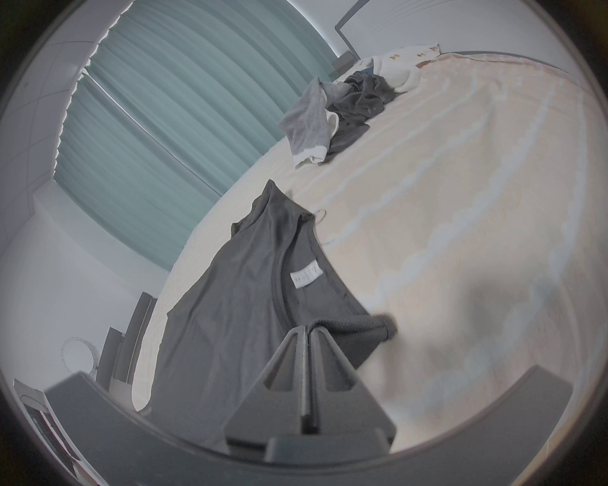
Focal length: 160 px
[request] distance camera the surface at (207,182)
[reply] Around 146.0 centimetres.
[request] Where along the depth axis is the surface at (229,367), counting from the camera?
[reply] Around 15.6 centimetres.
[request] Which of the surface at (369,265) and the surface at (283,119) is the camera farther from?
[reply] The surface at (283,119).
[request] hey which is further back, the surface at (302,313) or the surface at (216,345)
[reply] The surface at (216,345).
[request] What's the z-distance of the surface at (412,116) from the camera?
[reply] Around 20.8 centimetres.
